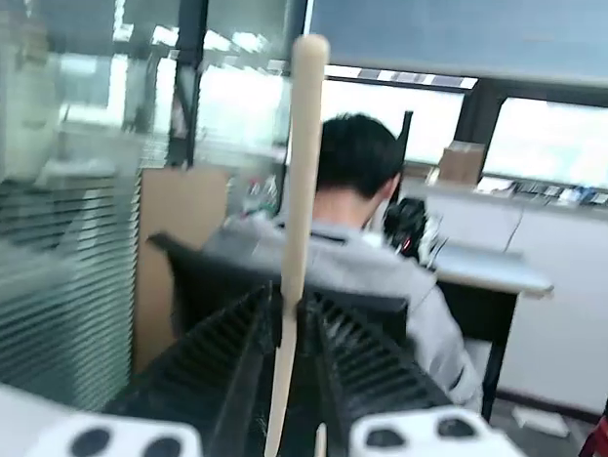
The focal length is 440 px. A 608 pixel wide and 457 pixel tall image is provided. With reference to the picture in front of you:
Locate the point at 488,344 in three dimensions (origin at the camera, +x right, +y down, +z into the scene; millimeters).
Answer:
(788, 494, 1869)

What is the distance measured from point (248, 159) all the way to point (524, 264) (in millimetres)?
1212

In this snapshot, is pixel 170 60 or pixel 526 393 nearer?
pixel 170 60

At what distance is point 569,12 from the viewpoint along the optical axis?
5.953ft

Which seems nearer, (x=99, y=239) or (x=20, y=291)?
(x=20, y=291)

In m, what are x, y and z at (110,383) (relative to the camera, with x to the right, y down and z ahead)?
(-0.508, 0.407, 1.173)

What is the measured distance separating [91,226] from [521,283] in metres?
1.35

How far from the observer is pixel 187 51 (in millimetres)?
1288

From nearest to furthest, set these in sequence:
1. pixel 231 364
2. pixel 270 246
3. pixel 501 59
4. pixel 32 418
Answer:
pixel 231 364 → pixel 32 418 → pixel 270 246 → pixel 501 59

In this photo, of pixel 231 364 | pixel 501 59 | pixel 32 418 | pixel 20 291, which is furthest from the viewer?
pixel 501 59

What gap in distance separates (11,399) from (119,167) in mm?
643

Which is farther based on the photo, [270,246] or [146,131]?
[146,131]

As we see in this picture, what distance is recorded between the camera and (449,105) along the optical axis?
2.09m

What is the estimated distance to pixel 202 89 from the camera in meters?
1.40

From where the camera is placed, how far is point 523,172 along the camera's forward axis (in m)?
2.08

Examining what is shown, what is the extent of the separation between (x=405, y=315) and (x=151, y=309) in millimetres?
798

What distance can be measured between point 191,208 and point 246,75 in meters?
0.59

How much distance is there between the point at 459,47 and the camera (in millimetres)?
1966

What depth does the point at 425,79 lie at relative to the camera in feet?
6.74

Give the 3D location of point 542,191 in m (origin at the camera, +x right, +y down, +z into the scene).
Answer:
(1.098, -0.169, 2.016)

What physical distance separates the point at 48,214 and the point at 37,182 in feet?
0.23

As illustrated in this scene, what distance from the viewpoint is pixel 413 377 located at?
9.0 cm

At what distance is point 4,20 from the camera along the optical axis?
0.80 m
